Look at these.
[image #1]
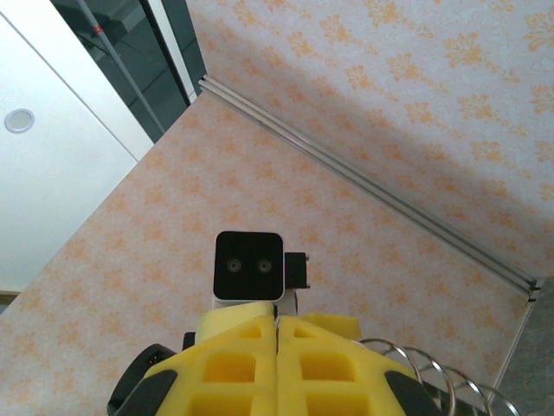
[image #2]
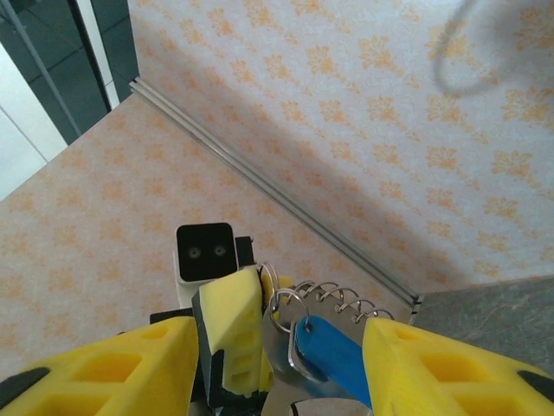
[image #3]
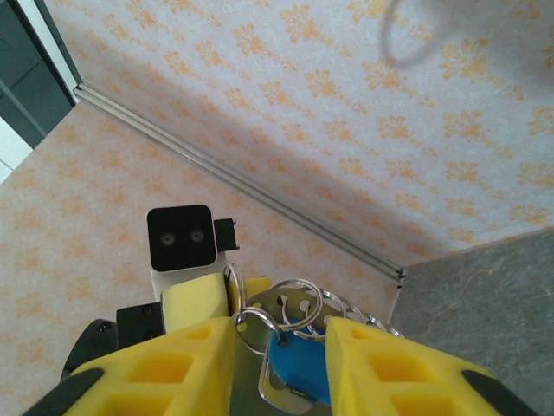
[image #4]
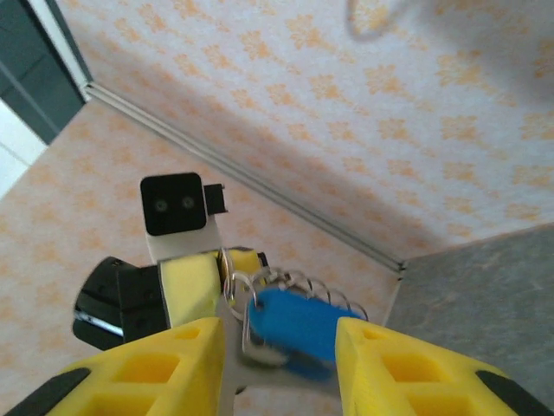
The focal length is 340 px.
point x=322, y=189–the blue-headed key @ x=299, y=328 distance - 0.68 meters.
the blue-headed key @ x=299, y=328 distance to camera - 0.13 meters.
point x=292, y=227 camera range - 0.91 meters.
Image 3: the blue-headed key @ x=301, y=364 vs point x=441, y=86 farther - Point x=441, y=86.
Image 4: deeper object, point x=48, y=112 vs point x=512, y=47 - Point x=48, y=112.
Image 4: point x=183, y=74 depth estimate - 0.66 meters.
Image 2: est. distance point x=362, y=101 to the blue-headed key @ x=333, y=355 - 0.48 meters.
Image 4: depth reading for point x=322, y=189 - 0.80 meters.
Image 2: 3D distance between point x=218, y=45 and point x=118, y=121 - 0.39 meters.
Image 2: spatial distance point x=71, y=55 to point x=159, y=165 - 2.44 meters.
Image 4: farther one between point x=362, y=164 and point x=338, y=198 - Point x=338, y=198.
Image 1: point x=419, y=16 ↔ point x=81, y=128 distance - 2.12 meters.
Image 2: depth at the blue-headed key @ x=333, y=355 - 0.13 meters.
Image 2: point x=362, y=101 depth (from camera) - 0.54 meters.
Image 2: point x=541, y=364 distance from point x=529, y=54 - 0.43 meters.
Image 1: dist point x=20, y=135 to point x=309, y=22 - 1.82 meters.
